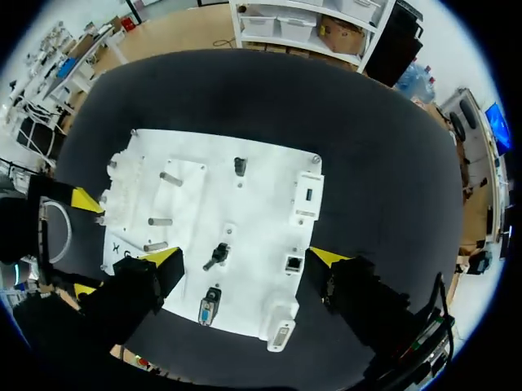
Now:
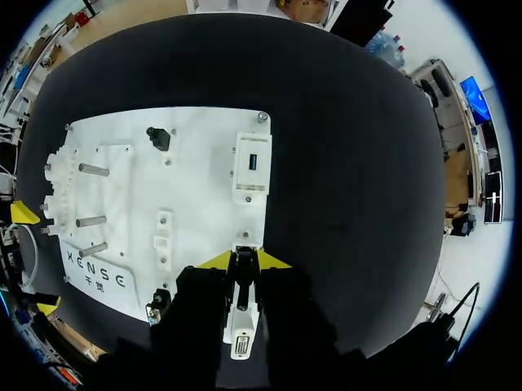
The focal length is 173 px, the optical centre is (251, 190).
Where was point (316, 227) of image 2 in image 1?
[347, 250]
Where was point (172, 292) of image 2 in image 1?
[221, 291]
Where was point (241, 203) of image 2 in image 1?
[295, 224]
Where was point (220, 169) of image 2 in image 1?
[281, 196]
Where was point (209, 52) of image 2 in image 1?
[272, 93]
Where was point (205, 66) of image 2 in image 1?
[269, 106]
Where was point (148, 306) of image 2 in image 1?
[204, 300]
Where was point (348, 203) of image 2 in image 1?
[373, 232]
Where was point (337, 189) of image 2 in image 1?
[366, 220]
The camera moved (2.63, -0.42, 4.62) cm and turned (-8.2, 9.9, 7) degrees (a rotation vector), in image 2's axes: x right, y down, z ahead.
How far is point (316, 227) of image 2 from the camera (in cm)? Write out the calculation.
In image 1: (347, 250)
Lens distortion: too large to triangulate
Estimated depth: about 16.6 cm
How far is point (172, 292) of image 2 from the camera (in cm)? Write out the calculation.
In image 1: (221, 291)
Lens distortion: too large to triangulate
Estimated depth: about 13.9 cm
